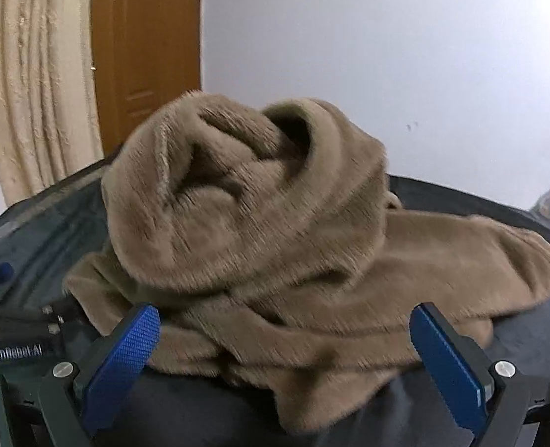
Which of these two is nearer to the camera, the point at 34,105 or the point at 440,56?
the point at 34,105

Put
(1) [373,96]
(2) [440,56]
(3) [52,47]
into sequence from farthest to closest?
(1) [373,96] → (2) [440,56] → (3) [52,47]

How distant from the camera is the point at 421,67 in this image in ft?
3.690

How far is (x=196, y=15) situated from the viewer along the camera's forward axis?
54.25 inches

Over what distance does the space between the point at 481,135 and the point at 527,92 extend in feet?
1.074

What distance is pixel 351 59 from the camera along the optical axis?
1.252 meters

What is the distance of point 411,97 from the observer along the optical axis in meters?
1.208

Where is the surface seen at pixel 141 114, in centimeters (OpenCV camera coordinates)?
(-63.3, -50.6, 128.3)

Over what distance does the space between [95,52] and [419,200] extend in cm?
124.8

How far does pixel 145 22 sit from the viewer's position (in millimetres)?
1096

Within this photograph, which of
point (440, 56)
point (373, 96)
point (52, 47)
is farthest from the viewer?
point (373, 96)

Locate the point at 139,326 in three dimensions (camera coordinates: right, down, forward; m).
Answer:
(-0.045, 0.034, 0.089)

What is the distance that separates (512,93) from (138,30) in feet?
5.625

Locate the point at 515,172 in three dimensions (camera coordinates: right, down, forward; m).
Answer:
(1.141, -0.231, 1.113)

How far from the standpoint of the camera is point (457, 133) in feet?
3.878

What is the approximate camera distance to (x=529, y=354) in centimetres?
15.2

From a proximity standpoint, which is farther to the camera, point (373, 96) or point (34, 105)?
point (373, 96)

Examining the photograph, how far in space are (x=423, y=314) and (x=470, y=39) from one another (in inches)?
56.77

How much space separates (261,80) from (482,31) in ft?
3.759

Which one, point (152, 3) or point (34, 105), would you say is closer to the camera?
point (34, 105)

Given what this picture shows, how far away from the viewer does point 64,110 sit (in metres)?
0.799

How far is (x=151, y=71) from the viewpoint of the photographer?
1.253 m

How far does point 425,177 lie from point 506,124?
49.7 centimetres
